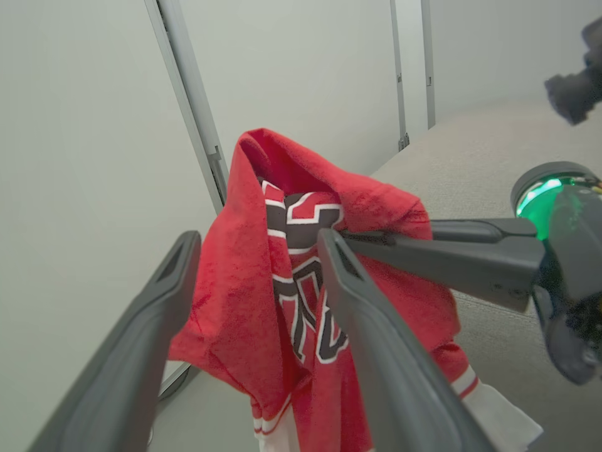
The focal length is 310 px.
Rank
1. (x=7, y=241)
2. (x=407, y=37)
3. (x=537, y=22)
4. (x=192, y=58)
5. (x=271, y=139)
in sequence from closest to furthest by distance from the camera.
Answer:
(x=271, y=139), (x=7, y=241), (x=192, y=58), (x=537, y=22), (x=407, y=37)

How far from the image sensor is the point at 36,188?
1.393 feet

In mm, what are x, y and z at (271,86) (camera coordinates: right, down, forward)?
(-77, -376, 809)

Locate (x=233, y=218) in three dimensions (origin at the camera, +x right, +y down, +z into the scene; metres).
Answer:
(-0.034, -0.004, 0.152)

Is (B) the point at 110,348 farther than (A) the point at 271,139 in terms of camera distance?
No

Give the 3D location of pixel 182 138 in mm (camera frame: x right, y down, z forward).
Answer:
(-250, -187, 622)

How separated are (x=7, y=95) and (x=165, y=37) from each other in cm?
30.2

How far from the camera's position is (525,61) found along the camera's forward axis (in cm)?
115.3

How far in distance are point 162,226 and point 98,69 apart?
12.12 inches

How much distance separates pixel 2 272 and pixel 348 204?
0.542 m

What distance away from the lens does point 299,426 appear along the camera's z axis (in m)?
0.165

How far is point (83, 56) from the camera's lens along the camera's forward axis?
45.2 centimetres

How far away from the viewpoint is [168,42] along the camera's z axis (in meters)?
0.568

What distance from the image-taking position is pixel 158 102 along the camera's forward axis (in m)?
0.569

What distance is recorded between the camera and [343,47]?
3.487 feet

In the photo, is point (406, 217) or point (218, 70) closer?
point (406, 217)

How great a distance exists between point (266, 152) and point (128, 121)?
1.639 feet

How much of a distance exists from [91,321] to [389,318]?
614mm

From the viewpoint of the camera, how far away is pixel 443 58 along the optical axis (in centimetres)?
138.8

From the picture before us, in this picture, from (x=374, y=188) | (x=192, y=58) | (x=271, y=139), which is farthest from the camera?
(x=192, y=58)

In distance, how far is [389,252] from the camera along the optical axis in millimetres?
141

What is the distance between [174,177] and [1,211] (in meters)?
0.296

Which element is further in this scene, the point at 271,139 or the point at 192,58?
the point at 192,58
